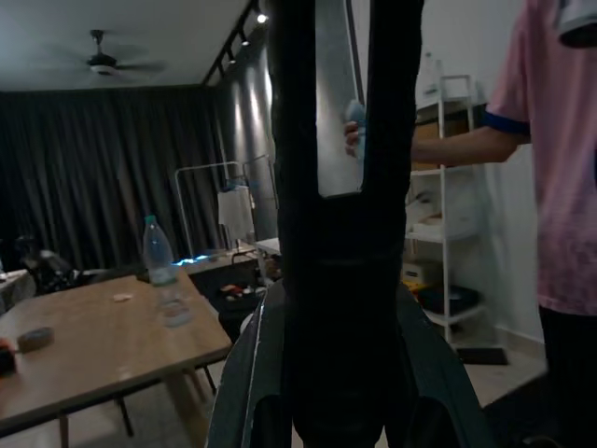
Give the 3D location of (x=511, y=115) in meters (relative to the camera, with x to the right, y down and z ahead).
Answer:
(0.459, -0.232, 0.805)

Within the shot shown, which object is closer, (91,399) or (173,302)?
(91,399)

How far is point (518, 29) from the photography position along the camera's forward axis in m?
0.759

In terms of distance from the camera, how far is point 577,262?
65.4cm

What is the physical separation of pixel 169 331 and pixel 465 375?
968mm

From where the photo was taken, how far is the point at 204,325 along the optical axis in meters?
0.930

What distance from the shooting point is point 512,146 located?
0.837 metres

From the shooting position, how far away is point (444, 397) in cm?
6.4

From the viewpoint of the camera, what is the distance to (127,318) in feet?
3.653

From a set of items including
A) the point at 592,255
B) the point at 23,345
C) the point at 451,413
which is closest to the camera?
the point at 451,413

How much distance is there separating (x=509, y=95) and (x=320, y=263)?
90.1cm

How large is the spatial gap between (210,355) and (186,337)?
5.23 inches

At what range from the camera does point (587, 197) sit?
0.636 m

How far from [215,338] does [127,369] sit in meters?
0.185

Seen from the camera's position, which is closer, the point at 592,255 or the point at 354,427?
the point at 354,427

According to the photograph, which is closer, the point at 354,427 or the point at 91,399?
the point at 354,427

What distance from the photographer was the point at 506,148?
0.839m

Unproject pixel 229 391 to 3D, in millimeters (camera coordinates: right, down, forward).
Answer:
(-12, 30, 66)

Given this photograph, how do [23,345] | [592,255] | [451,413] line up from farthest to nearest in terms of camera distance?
[23,345], [592,255], [451,413]

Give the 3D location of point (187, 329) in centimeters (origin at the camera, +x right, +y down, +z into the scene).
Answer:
(-27.6, 26.2, 92.5)

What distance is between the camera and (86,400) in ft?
2.228

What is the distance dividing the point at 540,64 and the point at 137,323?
1.133m
